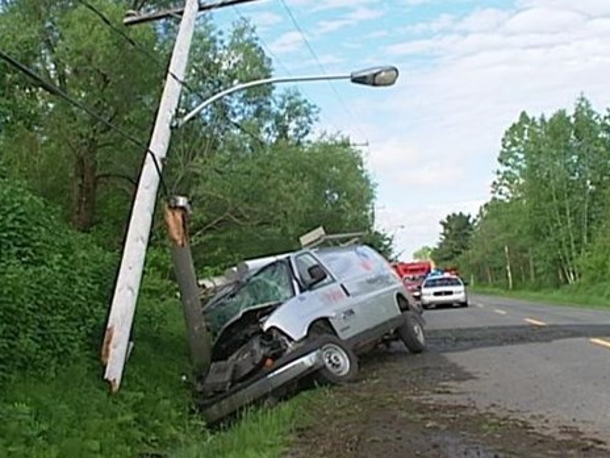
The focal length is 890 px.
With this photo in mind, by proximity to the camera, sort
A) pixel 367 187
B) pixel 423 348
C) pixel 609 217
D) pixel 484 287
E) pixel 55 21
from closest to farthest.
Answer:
pixel 609 217
pixel 423 348
pixel 55 21
pixel 367 187
pixel 484 287

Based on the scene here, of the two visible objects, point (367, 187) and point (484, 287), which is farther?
point (484, 287)

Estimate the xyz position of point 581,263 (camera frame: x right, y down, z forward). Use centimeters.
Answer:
(142, 18, 461)

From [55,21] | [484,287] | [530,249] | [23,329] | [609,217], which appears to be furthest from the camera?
[484,287]

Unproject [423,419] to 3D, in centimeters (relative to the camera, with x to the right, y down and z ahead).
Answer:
(118, 188, 886)

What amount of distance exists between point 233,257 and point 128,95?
678 centimetres

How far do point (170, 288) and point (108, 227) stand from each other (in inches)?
280

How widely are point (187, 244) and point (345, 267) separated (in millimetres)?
2508

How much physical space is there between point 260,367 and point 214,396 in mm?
697

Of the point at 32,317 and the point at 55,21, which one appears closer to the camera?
the point at 32,317

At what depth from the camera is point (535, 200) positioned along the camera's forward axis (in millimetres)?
7195

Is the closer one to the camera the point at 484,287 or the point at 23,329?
the point at 23,329

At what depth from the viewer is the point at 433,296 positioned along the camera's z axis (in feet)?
117

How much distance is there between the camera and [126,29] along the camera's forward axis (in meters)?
21.6

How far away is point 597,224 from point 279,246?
84.5ft

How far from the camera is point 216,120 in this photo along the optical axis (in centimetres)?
2801

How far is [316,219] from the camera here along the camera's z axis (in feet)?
112

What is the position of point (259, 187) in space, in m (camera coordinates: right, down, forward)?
(-1.38, -1.26, 27.05)

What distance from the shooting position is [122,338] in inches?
424

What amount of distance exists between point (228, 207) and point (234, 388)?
15.9 m

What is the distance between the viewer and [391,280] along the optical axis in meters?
14.6

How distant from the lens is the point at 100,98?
23.5 m

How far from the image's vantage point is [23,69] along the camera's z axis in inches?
348
